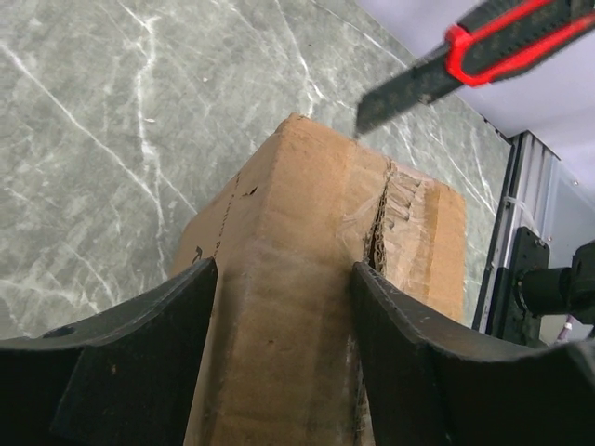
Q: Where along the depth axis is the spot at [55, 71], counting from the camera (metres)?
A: 0.314m.
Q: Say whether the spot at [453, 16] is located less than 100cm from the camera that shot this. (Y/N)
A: Y.
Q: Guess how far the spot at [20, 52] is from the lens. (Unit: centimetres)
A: 30.6cm.
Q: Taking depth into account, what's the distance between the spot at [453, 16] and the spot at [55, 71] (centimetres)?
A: 49.5cm.
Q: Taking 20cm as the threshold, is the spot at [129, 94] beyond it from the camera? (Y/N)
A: Y.
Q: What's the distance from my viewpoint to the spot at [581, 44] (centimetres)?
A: 48.7cm.
